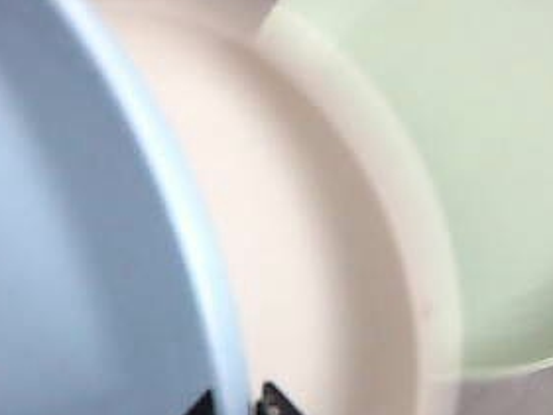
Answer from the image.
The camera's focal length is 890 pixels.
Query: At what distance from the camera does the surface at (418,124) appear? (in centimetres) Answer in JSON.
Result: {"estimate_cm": 39.1}
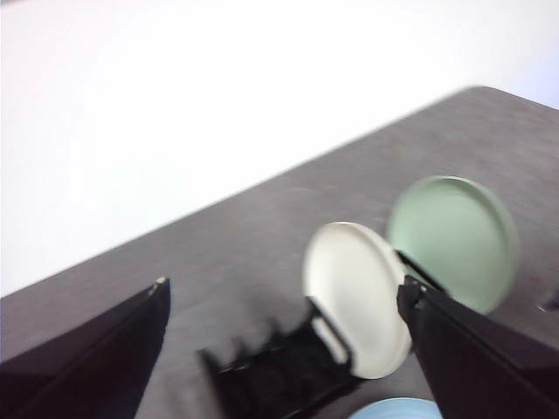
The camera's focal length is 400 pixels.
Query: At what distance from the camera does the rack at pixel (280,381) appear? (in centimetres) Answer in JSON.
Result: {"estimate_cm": 53.9}
